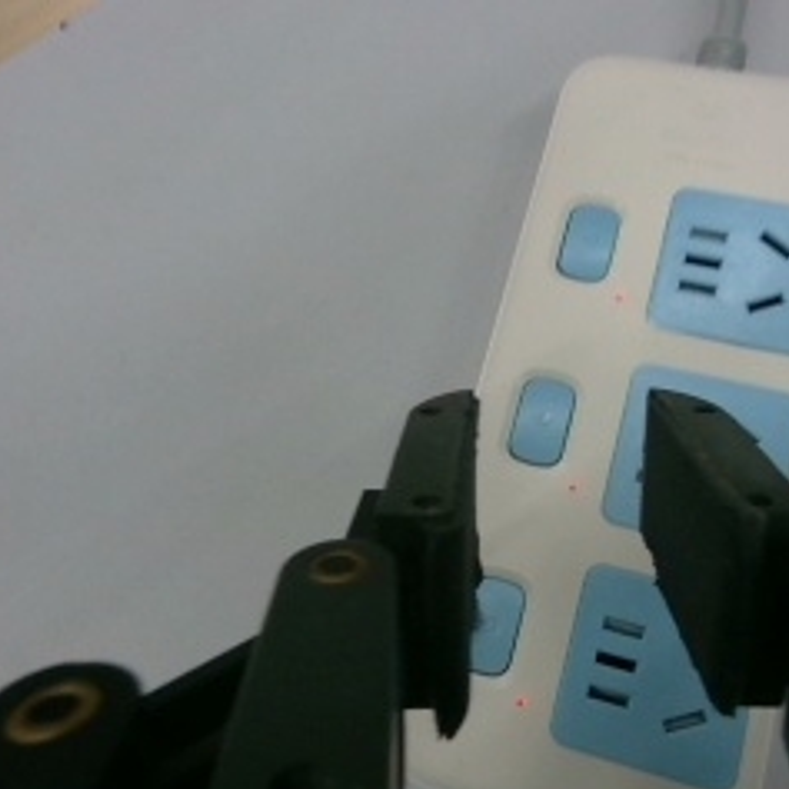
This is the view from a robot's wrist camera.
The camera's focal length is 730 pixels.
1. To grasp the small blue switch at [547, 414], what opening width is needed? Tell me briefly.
To grasp the small blue switch at [547, 414], the gripper must open about 0.4 inches.
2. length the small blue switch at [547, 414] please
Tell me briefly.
Lengthwise, the small blue switch at [547, 414] comes in at around 0.8 inches.
